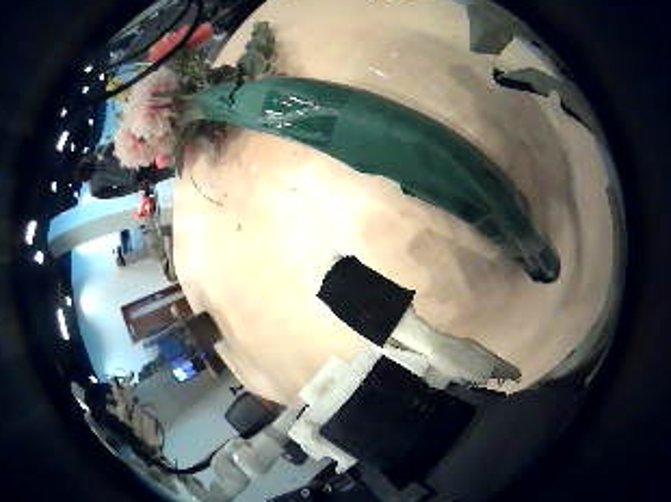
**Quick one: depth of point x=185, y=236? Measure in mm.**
367

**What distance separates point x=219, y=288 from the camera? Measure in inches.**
11.9

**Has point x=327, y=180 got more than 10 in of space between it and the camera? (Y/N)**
N

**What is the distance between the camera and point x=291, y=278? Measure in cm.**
17.8

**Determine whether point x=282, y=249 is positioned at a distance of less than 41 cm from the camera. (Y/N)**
Y

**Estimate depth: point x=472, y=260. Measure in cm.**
9.3

